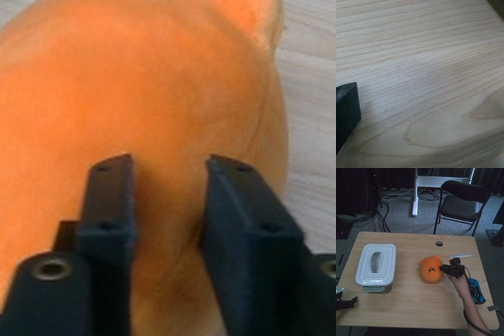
the plush at pixel (x=98, y=78) distance to camera = 11.6 cm
point (x=0, y=187) depth from viewpoint = 10.5 cm
point (x=278, y=237) depth estimate = 7.6 cm
